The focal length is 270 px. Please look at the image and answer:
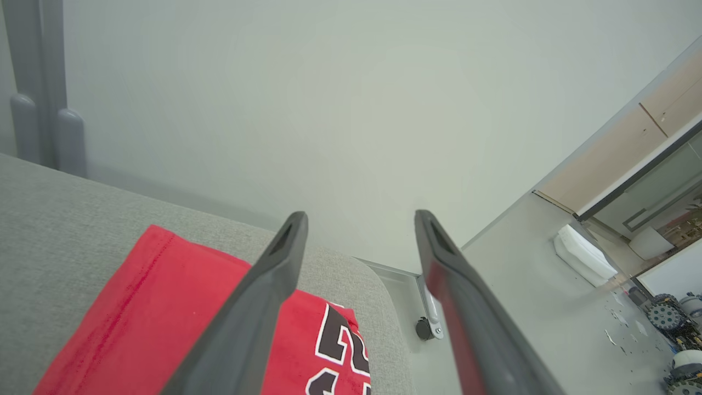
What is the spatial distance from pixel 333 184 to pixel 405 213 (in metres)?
0.201

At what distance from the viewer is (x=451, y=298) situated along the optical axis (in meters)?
0.074

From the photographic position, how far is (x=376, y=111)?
18.93 inches

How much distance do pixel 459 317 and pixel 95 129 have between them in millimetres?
597

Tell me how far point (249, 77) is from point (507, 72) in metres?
0.430

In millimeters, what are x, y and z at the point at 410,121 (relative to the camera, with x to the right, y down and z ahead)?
(115, -136, 501)

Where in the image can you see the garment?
(164, 329)

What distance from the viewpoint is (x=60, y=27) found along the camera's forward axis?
1.152 feet

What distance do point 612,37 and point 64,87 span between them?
0.865m

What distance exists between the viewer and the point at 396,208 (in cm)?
65.3

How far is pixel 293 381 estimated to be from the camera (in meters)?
0.196

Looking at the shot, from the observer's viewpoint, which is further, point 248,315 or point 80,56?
point 80,56

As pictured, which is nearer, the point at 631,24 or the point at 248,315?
the point at 248,315

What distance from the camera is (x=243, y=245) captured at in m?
0.289

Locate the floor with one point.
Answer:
[521,308]

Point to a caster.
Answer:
(425,328)

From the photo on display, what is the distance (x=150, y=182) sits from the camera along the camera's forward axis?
1.661 feet

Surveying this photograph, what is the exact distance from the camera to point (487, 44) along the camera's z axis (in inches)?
16.72

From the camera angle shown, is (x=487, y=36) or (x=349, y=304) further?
(x=487, y=36)

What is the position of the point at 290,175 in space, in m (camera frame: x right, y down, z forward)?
(-0.119, -0.040, 0.561)
